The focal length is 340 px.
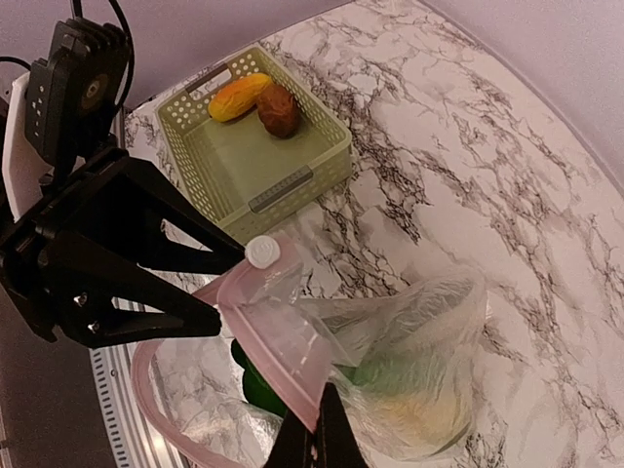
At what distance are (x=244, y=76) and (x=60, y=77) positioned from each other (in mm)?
507

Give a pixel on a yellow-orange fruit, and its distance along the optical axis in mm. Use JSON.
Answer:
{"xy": [239, 96], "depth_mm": 514}

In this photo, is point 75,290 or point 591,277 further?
point 591,277

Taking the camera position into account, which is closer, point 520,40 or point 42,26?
point 520,40

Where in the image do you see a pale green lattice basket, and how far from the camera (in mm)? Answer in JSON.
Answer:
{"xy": [327, 157], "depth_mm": 373}

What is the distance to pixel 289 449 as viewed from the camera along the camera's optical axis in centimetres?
6.3

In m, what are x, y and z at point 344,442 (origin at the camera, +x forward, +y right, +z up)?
(0.065, 0.009, -0.048)

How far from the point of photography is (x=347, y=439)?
6.7 centimetres

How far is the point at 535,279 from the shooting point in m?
0.336

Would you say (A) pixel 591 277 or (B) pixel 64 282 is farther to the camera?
(A) pixel 591 277

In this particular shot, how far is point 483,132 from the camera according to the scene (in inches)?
16.90

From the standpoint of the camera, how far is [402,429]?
28.3 cm

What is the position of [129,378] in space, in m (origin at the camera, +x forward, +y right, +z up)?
(0.415, -0.256, -0.216)

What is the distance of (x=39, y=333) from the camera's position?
0.429ft

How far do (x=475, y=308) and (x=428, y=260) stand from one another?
0.082 metres

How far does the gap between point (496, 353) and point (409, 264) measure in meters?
0.150

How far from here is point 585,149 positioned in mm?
374

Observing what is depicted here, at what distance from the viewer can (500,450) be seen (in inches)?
10.74

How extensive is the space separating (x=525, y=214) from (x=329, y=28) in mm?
515
